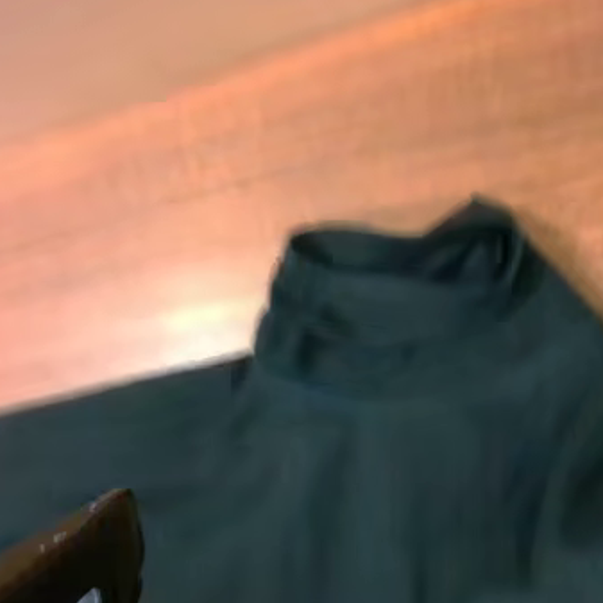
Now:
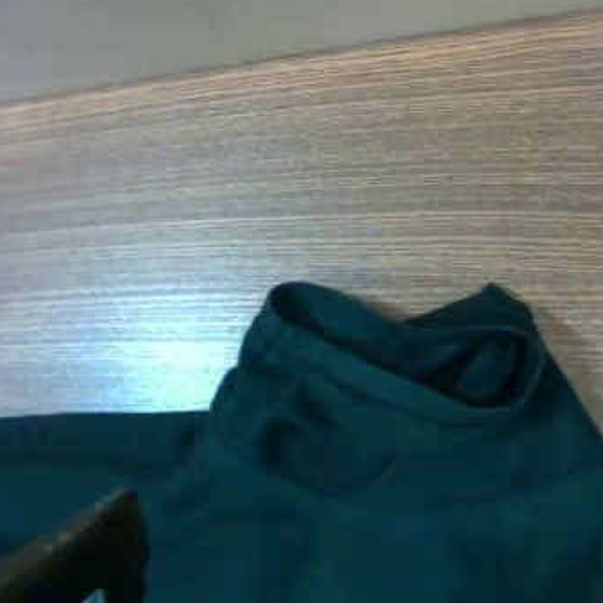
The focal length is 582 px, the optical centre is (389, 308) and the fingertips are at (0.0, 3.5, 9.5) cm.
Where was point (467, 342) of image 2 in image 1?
[462, 245]
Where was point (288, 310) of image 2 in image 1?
[306, 248]
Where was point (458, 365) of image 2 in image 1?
[457, 265]
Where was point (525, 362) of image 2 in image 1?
[509, 249]
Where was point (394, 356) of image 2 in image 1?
[400, 267]
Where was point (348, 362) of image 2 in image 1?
[361, 280]
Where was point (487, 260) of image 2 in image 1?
[469, 178]
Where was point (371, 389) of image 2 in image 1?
[383, 298]
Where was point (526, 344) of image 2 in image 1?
[509, 235]
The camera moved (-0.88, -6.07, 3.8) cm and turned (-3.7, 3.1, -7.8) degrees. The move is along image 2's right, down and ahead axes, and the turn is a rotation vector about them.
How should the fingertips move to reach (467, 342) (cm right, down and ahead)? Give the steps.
In image 1: (462, 245)
Lens distortion: small
With the camera's turn undone = (462, 245) rotated by (3.7, -3.1, 7.8) degrees = (441, 216)
Shift in y = 216 - 342 = -126 px
Pixels from centre = 216 - 308 = -92 px
Depth = (focal length × move down - pixels from centre × move ahead) / shift = (582 × (-6.07) - (-92) × 3.8) / (-126) = (-3532.74 - (-349.6)) / (-126) = -3183.14 / (-126) = 25.3 cm
Right of the camera = (x - centre x) × depth / focal length = (467 - 389) × 25.3 / 582 = 3.4 cm
Down from the camera = (y - centre y) × depth / focal length = (342 - 308) × 25.3 / 582 = 1.5 cm
Offset = (right, down, depth) - fingertips = (3.4, 1.5, 25.3) - (0.0, 3.5, 9.5) = (3.4, -2.0, 15.8) cm
Between the fingers? no
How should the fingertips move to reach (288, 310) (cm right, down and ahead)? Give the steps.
In image 1: (306, 248)
Lens distortion: small
With the camera's turn undone = (306, 248) rotated by (3.7, -3.1, 7.8) degrees = (284, 196)
Shift in y = 196 - 310 = -114 px
Pixels from centre = 196 - 308 = -112 px
Depth = (focal length × move down - pixels from centre × move ahead) / shift = (582 × (-6.07) - (-112) × 3.8) / (-114) = (-3532.74 - (-425.6)) / (-114) = -3107.14 / (-114) = 27.3 cm
Right of the camera = (x - centre x) × depth / focal length = (288 - 389) × 27.3 / 582 = -4.7 cm
Down from the camera = (y - centre y) × depth / focal length = (310 - 308) × 27.3 / 582 = 0.1 cm
Offset = (right, down, depth) - fingertips = (-4.7, 0.1, 27.3) - (0.0, 3.5, 9.5) = (-4.7, -3.4, 17.8) cm
Between the fingers? no
